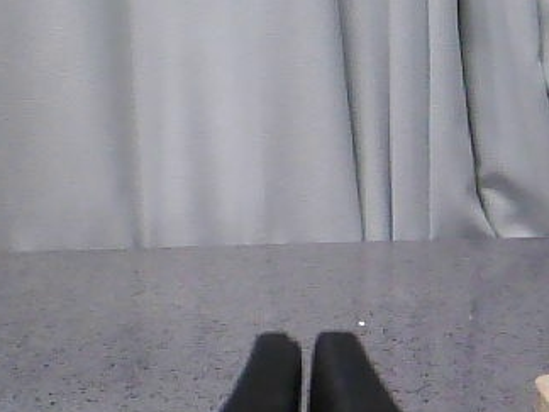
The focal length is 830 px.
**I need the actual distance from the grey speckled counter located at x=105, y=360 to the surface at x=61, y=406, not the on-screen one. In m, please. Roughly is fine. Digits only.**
0.06

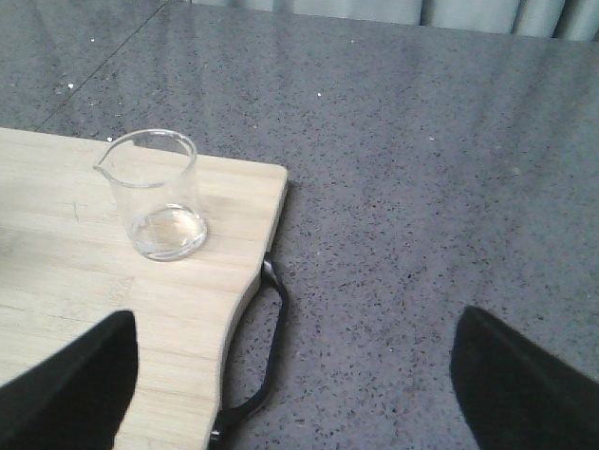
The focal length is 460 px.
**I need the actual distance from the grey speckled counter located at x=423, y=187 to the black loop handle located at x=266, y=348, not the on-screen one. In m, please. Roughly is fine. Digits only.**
0.18

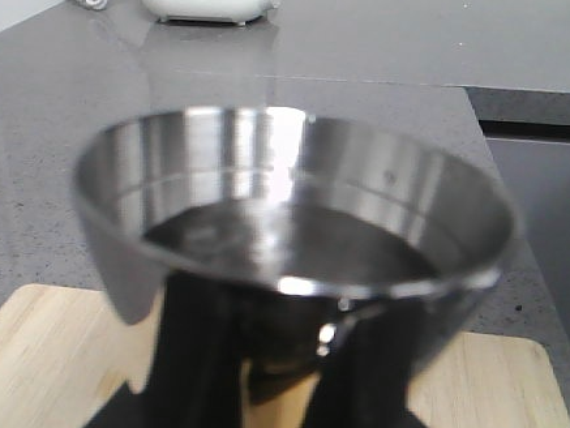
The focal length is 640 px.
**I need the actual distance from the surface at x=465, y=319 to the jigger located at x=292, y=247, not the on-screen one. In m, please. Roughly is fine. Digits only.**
0.03

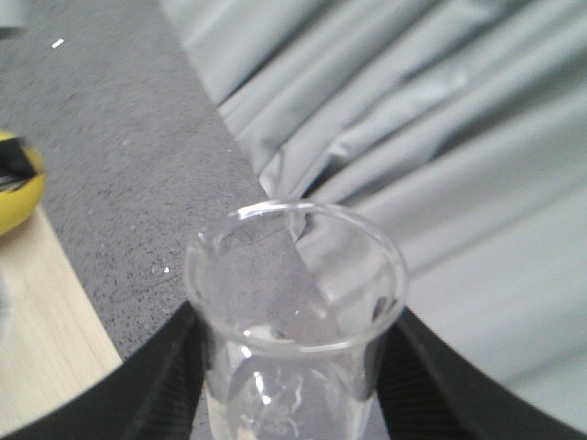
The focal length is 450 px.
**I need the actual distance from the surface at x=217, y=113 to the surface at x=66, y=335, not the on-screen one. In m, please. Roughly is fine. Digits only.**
0.40

